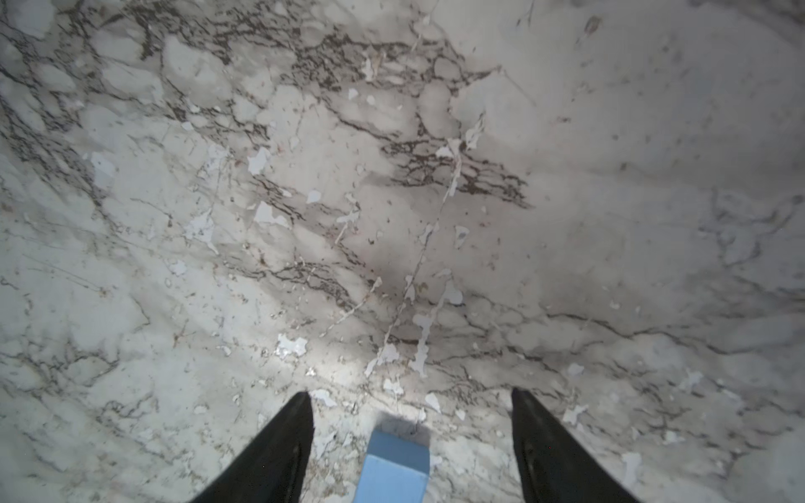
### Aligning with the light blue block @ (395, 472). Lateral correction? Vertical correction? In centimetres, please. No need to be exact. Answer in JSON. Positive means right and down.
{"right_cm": 0, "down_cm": 5}

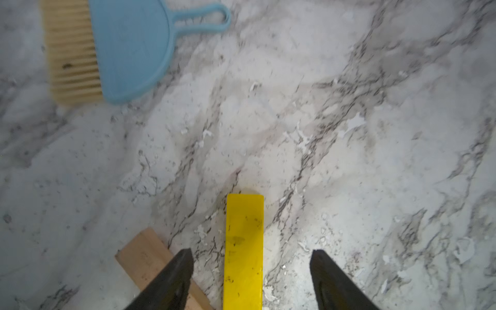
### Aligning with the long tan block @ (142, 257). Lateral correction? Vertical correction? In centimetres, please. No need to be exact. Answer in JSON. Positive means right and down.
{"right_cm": -8, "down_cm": 3}

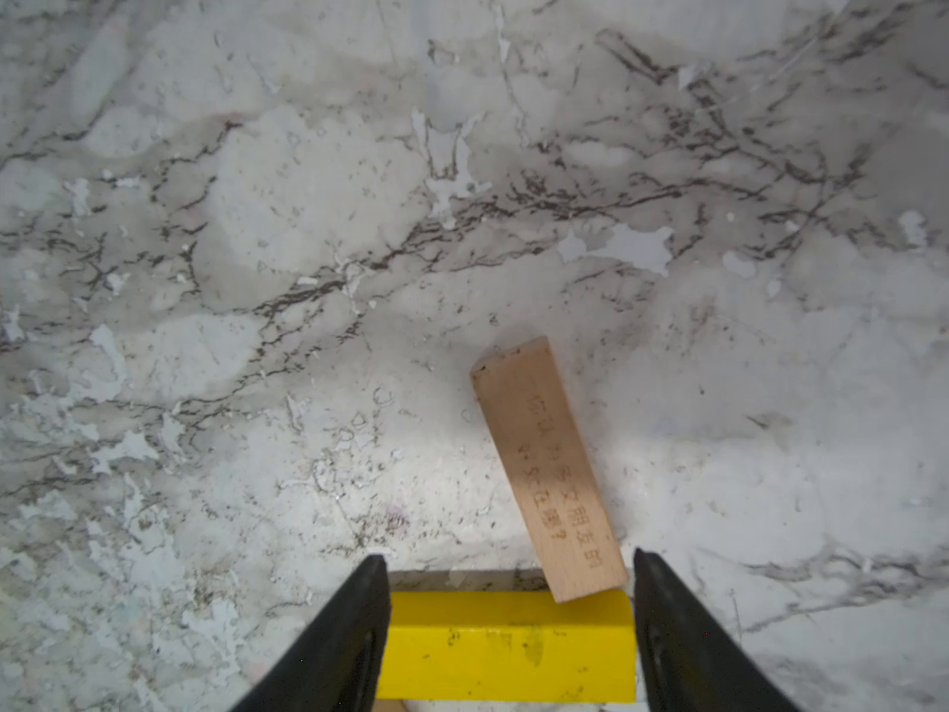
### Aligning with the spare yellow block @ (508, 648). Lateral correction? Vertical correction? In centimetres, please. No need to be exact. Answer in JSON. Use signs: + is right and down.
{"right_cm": 0, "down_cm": 5}

